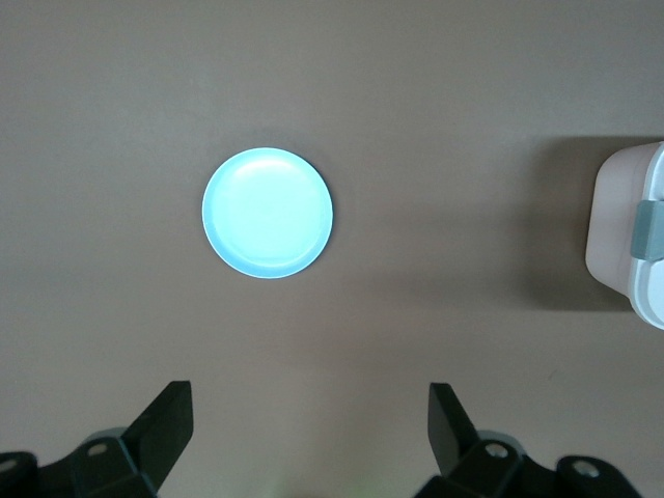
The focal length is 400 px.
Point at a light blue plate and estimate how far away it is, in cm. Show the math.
Position in the image: (266, 199)
Edge pixels: (202, 213), (332, 213)
Apparent size = 332 - 202 = 130 px
True size ≈ 18.6 cm
Distance from the camera = focal length · true size / apparent size = 400 · 18.6 / 130 = 57.2 cm
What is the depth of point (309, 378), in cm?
64.2
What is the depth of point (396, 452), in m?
0.667
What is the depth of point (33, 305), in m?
0.624
